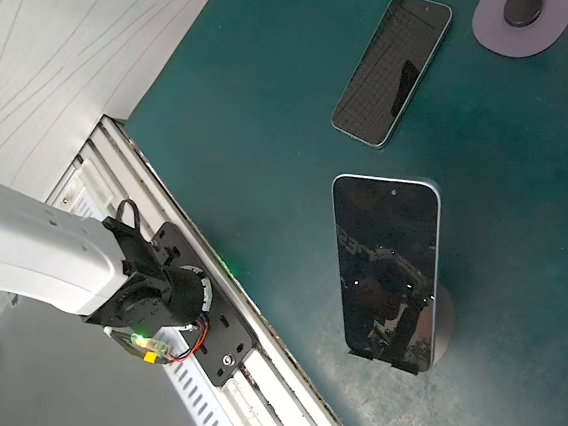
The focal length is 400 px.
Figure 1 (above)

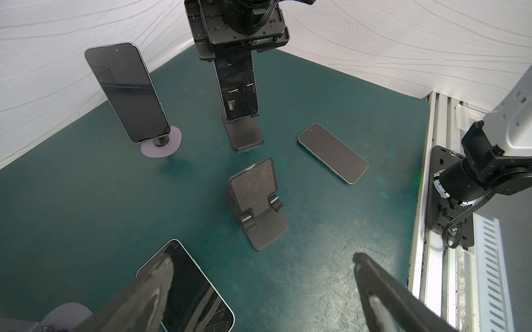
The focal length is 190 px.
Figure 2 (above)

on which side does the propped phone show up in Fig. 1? right
